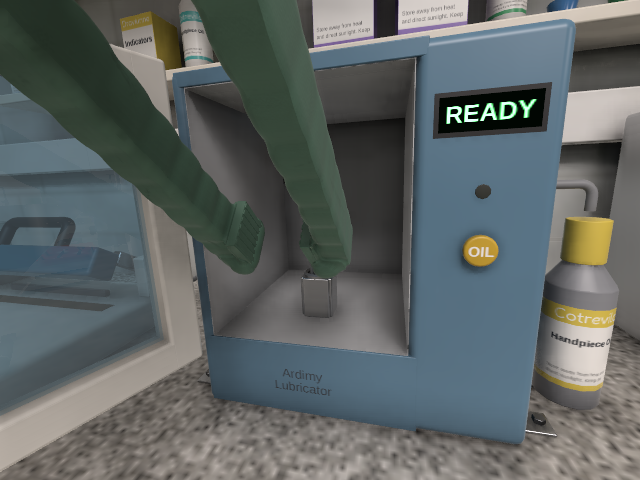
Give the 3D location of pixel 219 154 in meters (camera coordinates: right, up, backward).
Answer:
(-0.097, 0.083, -0.284)

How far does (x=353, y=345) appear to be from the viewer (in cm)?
25.4

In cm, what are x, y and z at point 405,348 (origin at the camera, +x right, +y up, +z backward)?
(7.2, -9.1, -24.7)

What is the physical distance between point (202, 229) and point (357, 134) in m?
0.303

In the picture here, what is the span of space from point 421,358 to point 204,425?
200 mm

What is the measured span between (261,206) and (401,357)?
9.46 inches

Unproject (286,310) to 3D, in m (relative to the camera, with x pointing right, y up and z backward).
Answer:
(-0.037, -0.078, -0.327)

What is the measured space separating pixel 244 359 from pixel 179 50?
22.96 inches

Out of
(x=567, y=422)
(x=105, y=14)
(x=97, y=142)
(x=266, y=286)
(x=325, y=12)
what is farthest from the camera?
(x=105, y=14)

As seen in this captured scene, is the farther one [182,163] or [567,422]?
[567,422]

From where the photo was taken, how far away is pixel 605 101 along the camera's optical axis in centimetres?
41.0

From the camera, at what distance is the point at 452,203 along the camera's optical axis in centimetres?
20.3

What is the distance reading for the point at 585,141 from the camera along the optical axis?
0.425 m

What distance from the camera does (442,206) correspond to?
0.205 metres

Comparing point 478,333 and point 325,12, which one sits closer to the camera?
point 478,333

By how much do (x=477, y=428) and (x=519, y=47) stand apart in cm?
27.1

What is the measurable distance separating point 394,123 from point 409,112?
0.443 feet

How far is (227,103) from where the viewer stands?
0.285m

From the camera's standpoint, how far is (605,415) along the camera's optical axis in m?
0.258

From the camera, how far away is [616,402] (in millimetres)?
271

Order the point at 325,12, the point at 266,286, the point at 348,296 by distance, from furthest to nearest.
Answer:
the point at 325,12 > the point at 266,286 > the point at 348,296

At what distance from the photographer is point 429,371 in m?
0.233

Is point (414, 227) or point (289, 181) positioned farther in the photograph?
point (414, 227)
